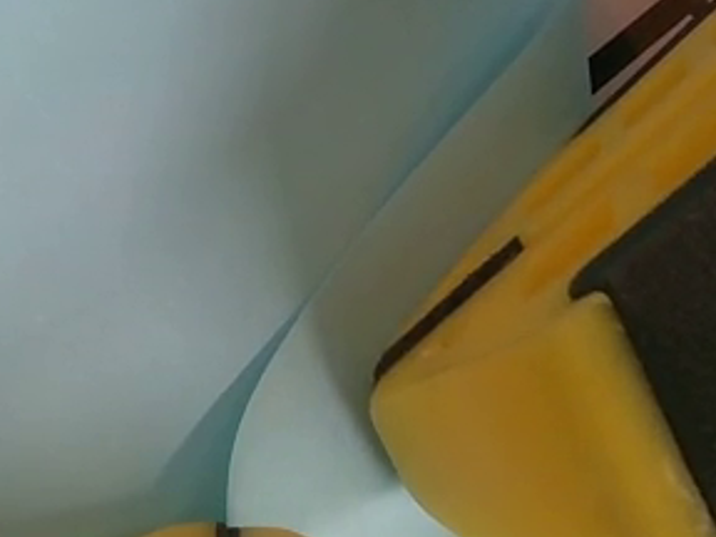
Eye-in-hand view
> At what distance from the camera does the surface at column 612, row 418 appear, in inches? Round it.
Depth: 3 inches.
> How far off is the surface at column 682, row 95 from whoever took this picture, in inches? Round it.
The surface at column 682, row 95 sits about 4 inches away.
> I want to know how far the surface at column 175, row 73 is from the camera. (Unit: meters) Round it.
The surface at column 175, row 73 sits about 0.10 meters away.
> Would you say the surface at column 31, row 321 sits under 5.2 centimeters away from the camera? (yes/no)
no
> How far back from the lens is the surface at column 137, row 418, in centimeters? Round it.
I'd say 10 centimeters.
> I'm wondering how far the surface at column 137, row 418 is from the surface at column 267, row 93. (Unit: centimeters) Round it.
4 centimeters
